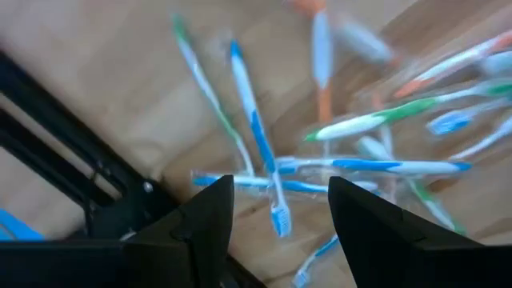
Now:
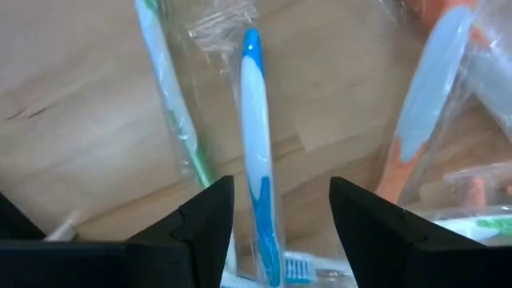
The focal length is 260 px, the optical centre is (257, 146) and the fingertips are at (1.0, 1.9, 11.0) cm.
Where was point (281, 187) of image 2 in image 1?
[267, 123]
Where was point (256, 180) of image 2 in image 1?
[249, 114]
